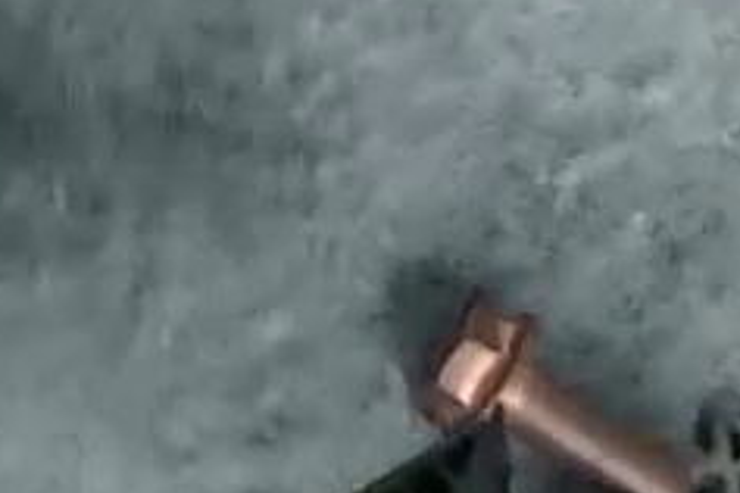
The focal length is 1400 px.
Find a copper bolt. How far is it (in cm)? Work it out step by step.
Location: (485, 369)
Endpoints: (444, 353), (675, 456)
Apparent size = √((675 − 444)² + (456 − 353)²) = 253 px
Physical size ≈ 3.5 cm
Distance = focal length × physical size ÷ apparent size = 1400 × 3.5 ÷ 253 = 19.4 cm
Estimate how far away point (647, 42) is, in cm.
20.8
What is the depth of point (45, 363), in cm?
17.9
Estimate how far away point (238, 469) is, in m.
0.18
